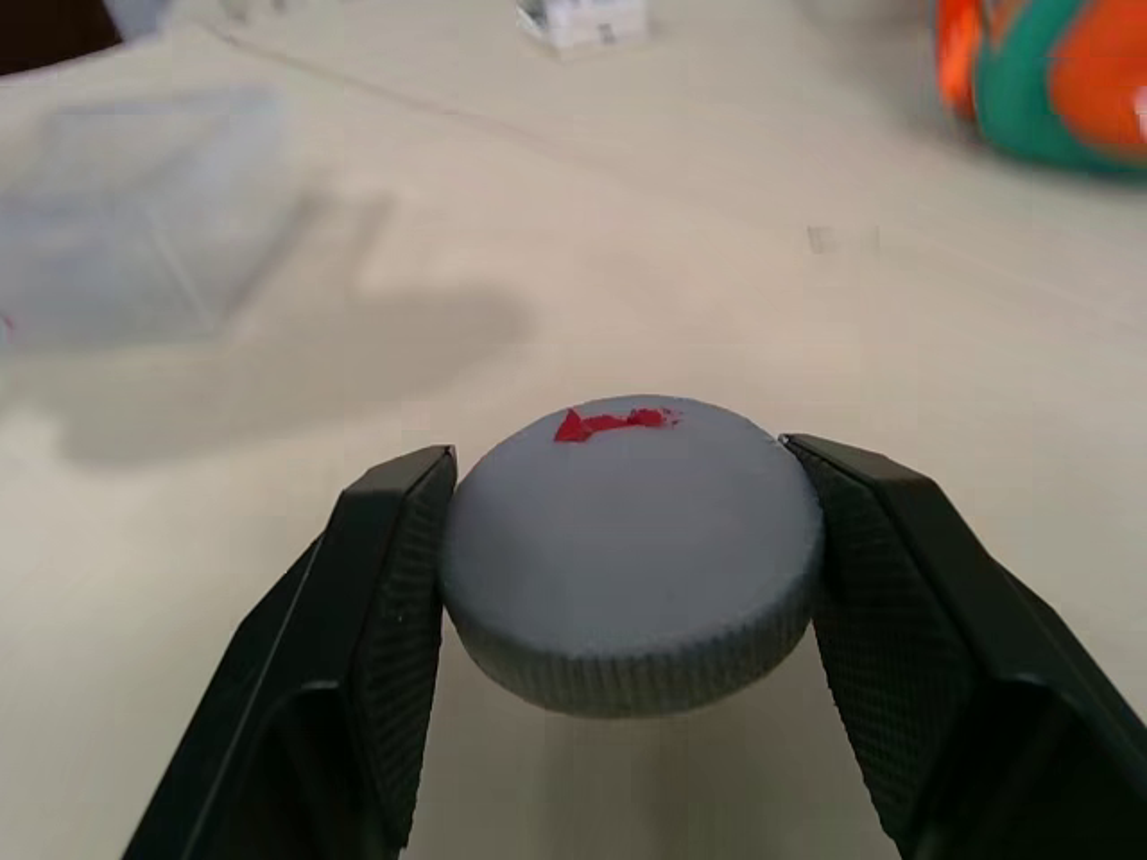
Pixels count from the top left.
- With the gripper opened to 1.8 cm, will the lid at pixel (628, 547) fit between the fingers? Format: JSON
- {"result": false}
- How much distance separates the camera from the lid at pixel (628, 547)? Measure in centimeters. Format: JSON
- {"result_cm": 7.9}
